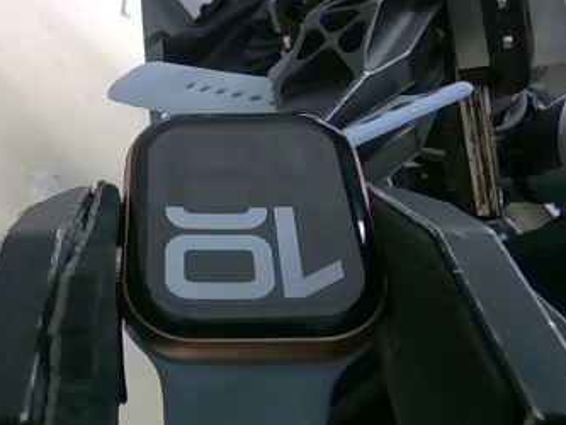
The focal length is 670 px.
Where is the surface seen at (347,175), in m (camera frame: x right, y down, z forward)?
(0.009, -0.005, 0.099)

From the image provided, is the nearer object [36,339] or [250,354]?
[36,339]

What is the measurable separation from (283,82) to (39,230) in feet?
0.245

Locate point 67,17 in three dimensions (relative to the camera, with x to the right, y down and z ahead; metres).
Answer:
(-0.149, -0.135, 0.443)

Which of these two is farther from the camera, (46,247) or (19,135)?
(19,135)

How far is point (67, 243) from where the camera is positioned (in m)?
0.078

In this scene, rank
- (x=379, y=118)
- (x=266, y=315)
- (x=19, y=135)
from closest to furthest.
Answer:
1. (x=266, y=315)
2. (x=379, y=118)
3. (x=19, y=135)

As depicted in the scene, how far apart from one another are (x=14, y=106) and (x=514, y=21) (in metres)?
0.233

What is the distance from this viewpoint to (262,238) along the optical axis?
91 millimetres

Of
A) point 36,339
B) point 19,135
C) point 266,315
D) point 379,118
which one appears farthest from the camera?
point 19,135

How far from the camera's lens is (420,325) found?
0.082 meters

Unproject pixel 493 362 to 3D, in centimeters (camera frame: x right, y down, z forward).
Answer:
(1.9, 1.4, 6.5)

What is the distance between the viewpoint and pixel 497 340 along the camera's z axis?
0.217ft

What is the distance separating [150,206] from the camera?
0.301 feet

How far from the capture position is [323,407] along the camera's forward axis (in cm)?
9.3

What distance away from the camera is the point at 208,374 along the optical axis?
0.088 metres

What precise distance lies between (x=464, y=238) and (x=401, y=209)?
1.3 centimetres

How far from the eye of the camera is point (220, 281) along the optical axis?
0.086 m

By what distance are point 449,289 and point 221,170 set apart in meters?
0.038

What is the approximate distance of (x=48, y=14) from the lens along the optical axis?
418 mm

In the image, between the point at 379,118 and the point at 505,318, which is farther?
the point at 379,118

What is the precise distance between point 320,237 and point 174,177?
22 millimetres
